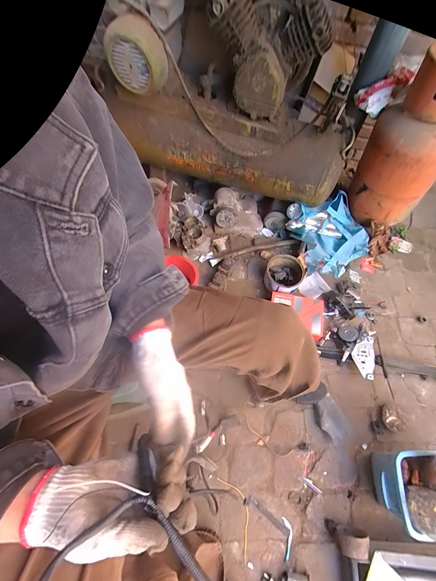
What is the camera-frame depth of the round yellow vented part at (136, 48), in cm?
71.2
